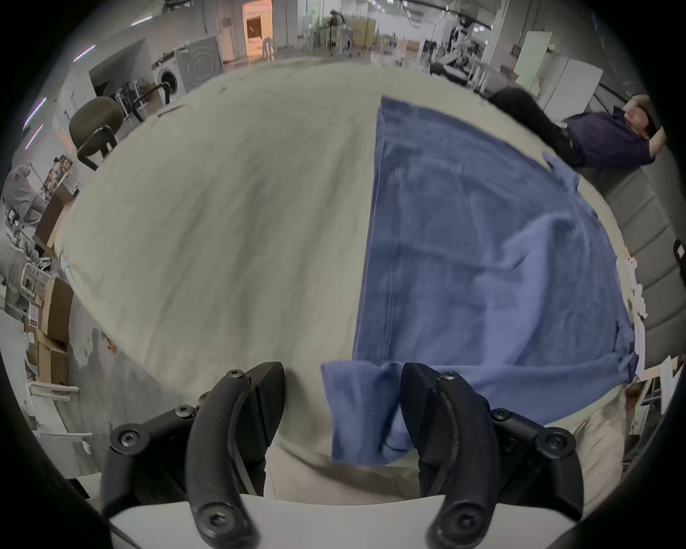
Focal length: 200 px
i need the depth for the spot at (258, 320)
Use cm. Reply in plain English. From the viewpoint of this photo, the spot at (258, 320) is 11.5 cm away.
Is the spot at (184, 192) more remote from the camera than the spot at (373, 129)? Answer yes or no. no
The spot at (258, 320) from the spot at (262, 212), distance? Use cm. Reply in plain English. In the real scene, the spot at (258, 320) and the spot at (262, 212) are separated by 8.5 cm, point to point.
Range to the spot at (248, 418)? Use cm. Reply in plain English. The spot at (248, 418) is at a depth of 6.3 cm.
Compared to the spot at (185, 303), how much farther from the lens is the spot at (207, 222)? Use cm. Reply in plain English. From the viewpoint, the spot at (207, 222) is farther than the spot at (185, 303) by approximately 2.8 cm.
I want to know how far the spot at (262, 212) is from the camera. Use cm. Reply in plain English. As far as I can tell, the spot at (262, 212) is 14.8 cm from the camera.
